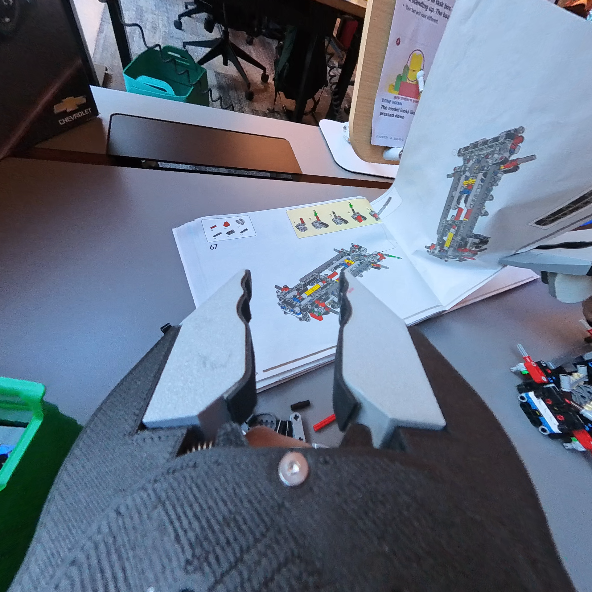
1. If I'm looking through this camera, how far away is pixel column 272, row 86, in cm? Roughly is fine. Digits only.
215
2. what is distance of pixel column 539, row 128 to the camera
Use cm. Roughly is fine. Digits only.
18
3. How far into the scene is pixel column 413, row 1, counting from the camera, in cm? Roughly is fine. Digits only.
27
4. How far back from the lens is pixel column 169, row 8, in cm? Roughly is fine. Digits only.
244
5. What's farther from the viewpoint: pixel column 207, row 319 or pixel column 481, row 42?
pixel column 481, row 42
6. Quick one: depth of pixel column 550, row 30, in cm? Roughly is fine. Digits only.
16
